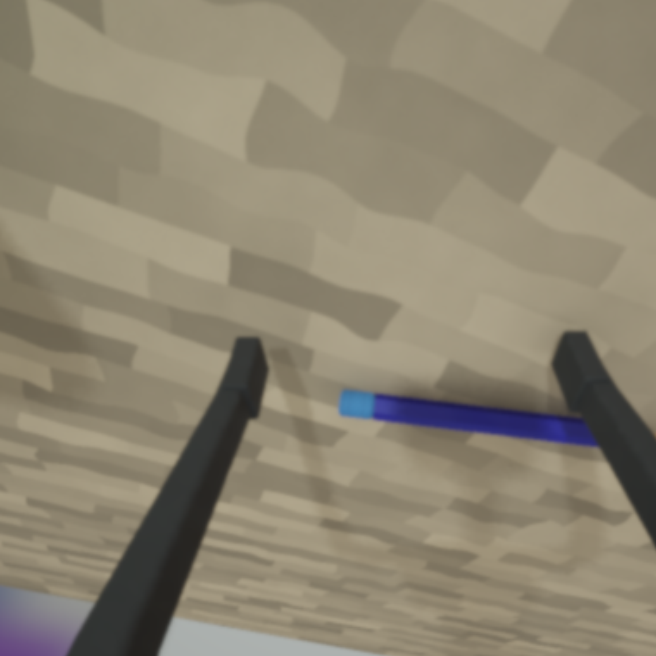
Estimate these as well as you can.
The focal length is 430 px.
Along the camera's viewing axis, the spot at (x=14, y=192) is 12.6 cm out.
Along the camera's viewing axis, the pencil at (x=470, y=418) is 14.9 cm out.
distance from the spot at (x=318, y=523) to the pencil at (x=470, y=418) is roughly 14.3 cm
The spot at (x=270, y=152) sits 10.3 cm from the camera.
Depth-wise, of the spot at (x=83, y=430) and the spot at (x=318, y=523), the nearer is the spot at (x=83, y=430).
